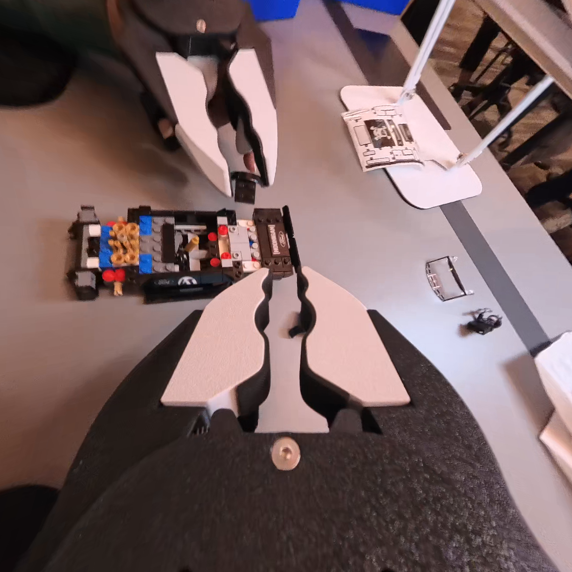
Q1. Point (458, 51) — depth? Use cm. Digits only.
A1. 242.1

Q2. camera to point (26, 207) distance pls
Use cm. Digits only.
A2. 18.4

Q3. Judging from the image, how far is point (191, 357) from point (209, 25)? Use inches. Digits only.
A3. 8.5

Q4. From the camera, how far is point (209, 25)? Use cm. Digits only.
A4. 16.1

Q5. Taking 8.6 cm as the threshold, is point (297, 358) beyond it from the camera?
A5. yes

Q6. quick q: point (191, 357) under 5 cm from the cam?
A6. no

